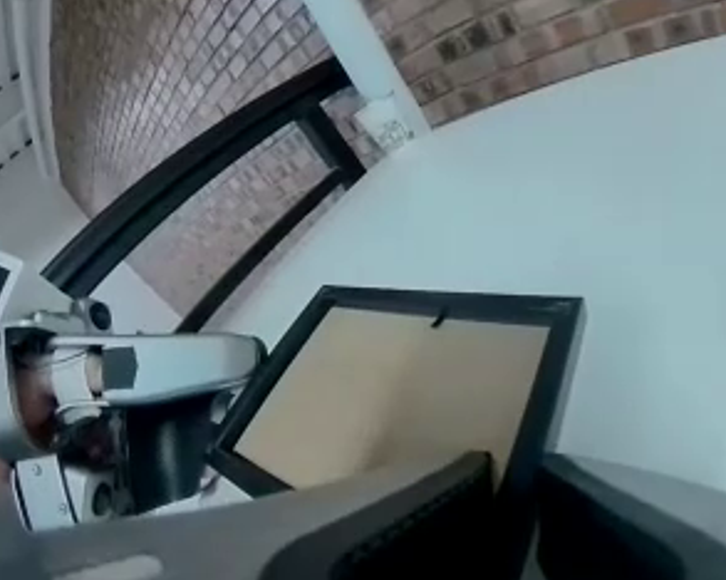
[INFO] estimated 3D distance, pixel (333, 130) to pixel (608, 254): 835 millimeters
[INFO] d(pixel (177, 169), pixel (313, 263)): 406 millimeters
[INFO] pixel (509, 48) camera distance: 623 millimeters
[INFO] depth at pixel (313, 263): 425 millimeters
[INFO] distance from camera to pixel (177, 169): 664 millimeters
